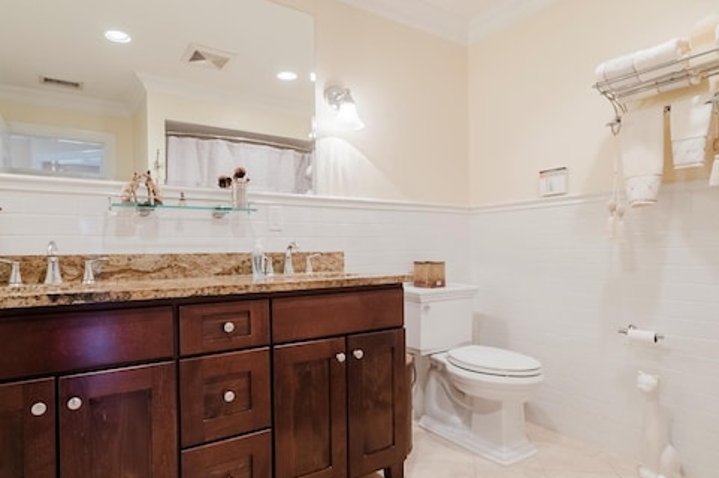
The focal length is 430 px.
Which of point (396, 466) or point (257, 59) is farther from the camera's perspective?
point (257, 59)

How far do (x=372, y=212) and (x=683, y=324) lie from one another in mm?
1559

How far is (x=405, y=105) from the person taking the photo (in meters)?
2.66

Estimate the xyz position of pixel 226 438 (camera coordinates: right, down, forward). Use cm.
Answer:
(-42, 63, 137)

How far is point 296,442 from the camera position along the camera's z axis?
151 centimetres

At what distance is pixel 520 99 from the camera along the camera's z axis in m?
2.64

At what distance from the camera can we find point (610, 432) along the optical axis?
2.21 meters

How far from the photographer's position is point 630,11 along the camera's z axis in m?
2.14

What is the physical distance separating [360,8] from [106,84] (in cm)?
144

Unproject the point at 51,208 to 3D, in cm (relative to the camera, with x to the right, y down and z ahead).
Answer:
(-118, -12, 162)

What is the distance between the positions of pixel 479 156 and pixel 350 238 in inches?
44.3

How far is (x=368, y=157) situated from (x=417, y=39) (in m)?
0.86

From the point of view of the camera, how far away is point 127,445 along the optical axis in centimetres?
121

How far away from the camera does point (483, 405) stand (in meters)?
2.19

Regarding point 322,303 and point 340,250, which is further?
point 340,250

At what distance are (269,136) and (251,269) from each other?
2.24ft

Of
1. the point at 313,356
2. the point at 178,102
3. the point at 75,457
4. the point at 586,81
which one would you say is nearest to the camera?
the point at 75,457

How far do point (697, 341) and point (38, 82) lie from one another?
2.94 m

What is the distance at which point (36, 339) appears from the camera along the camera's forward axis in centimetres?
110

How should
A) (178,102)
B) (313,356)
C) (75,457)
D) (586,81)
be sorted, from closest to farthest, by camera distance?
1. (75,457)
2. (313,356)
3. (178,102)
4. (586,81)

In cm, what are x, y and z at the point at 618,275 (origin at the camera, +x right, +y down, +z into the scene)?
(129, 18, 221)

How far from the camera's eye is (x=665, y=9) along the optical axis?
202 centimetres

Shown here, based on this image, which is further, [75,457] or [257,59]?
[257,59]
